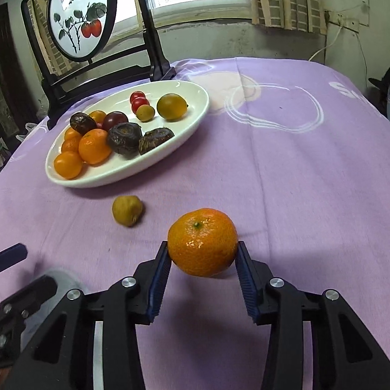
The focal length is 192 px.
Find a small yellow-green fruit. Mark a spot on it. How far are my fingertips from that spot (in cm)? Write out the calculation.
Where the fingertips would meet: pixel (205, 250), depth: about 12.9 cm
Small yellow-green fruit: pixel (126, 210), depth: about 15.0 cm
Forward = object depth - fingertip depth = 15.0 - 12.9 = 2.1 cm
Right of the fingertips: about -6.5 cm
Down from the fingertips: about -2.6 cm
Total distance = sqrt(forward^2 + right^2 + down^2) = sqrt(2.1^2 + (-6.5)^2 + (-2.6)^2) = 7.3 cm
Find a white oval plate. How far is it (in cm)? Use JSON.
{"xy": [116, 179], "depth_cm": 17.0}
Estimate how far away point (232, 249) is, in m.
0.105
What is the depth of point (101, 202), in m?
0.184
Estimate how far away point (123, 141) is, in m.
0.191
